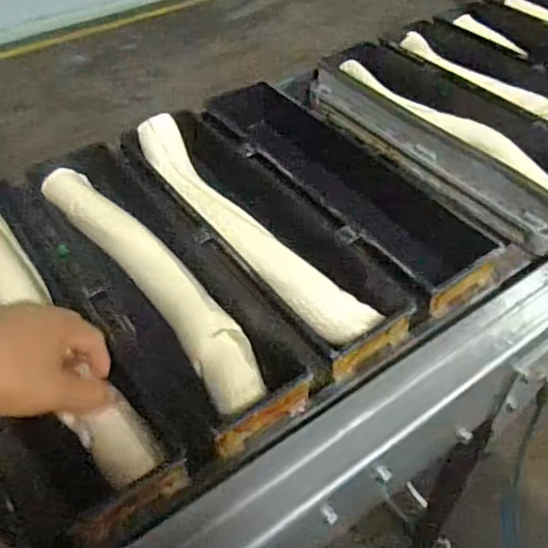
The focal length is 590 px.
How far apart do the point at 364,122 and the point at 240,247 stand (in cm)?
30.1

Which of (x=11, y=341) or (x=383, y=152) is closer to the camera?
(x=11, y=341)

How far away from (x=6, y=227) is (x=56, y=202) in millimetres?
57

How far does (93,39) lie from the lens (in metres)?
2.543

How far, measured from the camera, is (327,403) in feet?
1.558

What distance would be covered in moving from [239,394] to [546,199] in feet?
1.237

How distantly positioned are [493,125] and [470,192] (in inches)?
4.69

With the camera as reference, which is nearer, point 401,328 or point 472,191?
point 401,328

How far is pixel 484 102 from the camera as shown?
740 mm

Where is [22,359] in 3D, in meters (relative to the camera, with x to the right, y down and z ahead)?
(-0.164, 0.055, 0.381)

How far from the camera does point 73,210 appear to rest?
0.621m

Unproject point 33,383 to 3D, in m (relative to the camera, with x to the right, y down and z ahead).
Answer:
(-0.157, 0.071, 0.383)

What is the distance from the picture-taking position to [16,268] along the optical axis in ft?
1.829

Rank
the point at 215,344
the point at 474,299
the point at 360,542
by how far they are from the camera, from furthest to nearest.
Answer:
the point at 360,542, the point at 474,299, the point at 215,344

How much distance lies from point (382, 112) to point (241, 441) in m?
0.475

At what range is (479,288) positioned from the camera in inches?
21.71

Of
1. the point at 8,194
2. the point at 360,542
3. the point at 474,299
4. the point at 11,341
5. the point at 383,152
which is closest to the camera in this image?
the point at 11,341

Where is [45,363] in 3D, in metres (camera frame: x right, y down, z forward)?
(-0.154, 0.060, 0.394)

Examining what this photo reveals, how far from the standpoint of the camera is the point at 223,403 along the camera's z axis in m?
0.455

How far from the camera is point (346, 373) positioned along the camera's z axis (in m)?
0.478

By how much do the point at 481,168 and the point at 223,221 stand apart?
0.293 m

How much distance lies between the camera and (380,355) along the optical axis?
50.4cm

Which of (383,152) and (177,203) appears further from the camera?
(383,152)
